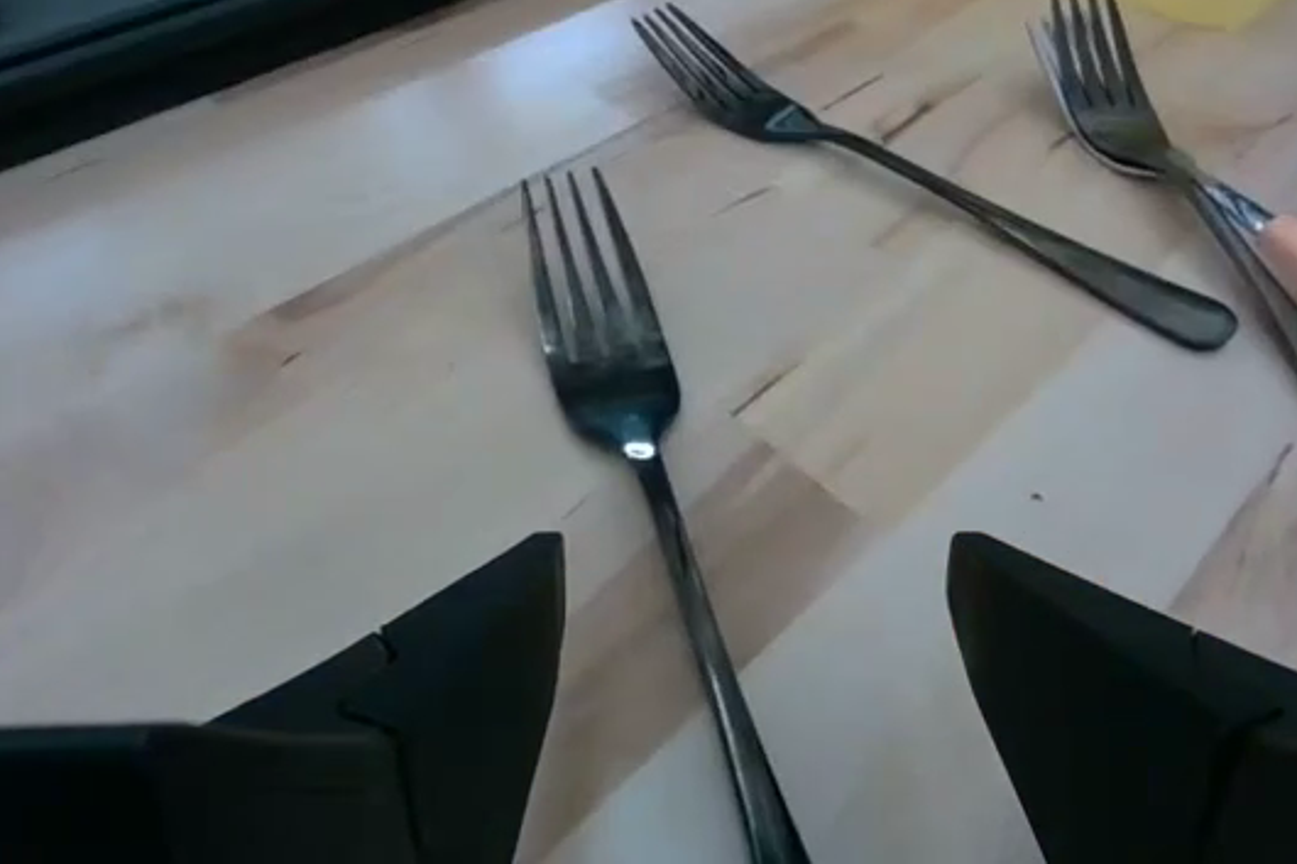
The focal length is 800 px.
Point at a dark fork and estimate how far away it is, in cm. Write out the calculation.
Position in the image: (730, 94)
Opposite edges: (639, 34), (1215, 348)
Span in the image = √((1215 - 639)² + (348 - 34)²) = 656 px
Real span ≈ 17.7 cm
Distance = focal length · real span / span in the image = 800 · 17.7 / 656 = 21.6 cm
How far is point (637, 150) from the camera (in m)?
0.216
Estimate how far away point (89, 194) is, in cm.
20.2
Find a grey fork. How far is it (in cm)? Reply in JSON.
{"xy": [605, 346], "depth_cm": 17.0}
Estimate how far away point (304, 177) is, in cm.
20.7
